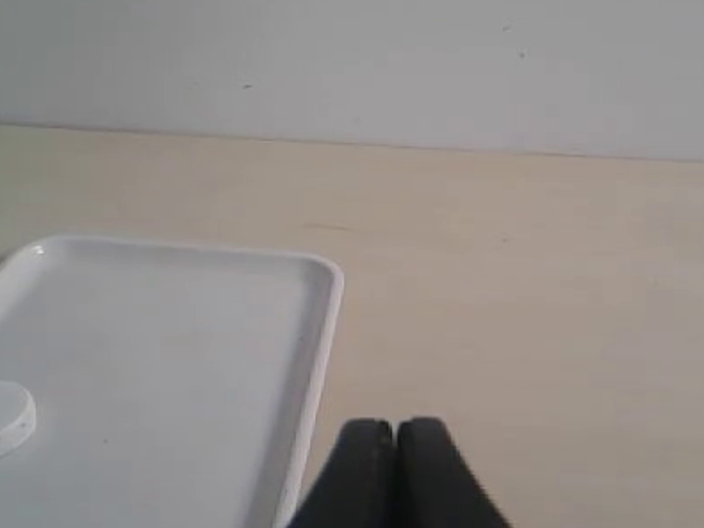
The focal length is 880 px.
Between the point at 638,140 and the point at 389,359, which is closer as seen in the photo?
the point at 389,359

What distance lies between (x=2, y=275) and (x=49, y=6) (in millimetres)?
254

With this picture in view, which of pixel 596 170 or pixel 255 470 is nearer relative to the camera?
pixel 255 470

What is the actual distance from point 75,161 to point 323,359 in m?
0.304

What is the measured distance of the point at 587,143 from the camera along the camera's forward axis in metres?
0.685

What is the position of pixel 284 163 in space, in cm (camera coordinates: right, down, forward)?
(-5.1, -7.6, 66.3)

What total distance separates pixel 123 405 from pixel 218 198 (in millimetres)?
220

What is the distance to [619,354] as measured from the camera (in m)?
0.467

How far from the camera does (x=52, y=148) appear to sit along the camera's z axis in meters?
0.667

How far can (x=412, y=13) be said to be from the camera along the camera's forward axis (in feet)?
2.078

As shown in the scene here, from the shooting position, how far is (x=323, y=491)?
0.314ft

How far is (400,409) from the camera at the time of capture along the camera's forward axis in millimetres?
423

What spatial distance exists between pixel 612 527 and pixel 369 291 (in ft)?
0.653

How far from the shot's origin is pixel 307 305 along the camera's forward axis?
494mm

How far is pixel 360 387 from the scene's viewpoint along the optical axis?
1.432 ft

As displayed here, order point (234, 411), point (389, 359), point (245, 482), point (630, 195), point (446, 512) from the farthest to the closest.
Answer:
1. point (630, 195)
2. point (389, 359)
3. point (234, 411)
4. point (245, 482)
5. point (446, 512)

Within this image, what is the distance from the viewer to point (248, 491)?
1.228ft

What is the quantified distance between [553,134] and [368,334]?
0.292 m

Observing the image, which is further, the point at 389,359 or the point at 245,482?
the point at 389,359

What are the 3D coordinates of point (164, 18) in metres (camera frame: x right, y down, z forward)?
(-0.138, -0.181, 0.651)

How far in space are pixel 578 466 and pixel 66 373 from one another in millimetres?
245

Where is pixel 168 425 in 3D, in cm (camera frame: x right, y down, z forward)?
(-8.3, 7.3, 40.6)

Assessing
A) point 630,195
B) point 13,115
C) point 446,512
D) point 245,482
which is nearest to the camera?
point 446,512
